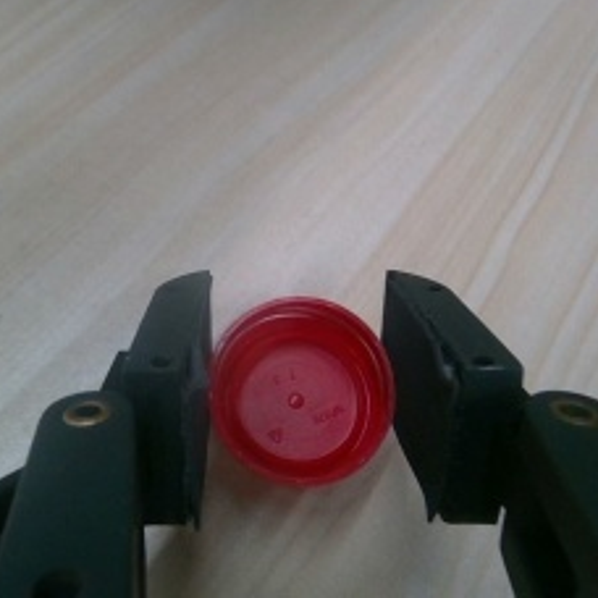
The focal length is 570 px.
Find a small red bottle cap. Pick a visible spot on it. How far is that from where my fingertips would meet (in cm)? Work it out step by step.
Where the fingertips would meet: at (292, 321), depth ~ 11.4 cm
Small red bottle cap: at (302, 384), depth ~ 9.1 cm
Ahead = object depth - fingertip depth = 9.1 - 11.4 = -2.3 cm
Right of the fingertips ~ 0.0 cm
Down from the fingertips ~ 0.9 cm
Straight-line distance = sqrt(ahead**2 + right**2 + down**2) = sqrt((-2.3)**2 + 0.0**2 + 0.9**2) = 2.5 cm
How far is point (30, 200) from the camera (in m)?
0.134
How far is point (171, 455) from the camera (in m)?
0.072
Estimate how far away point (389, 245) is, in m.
0.139
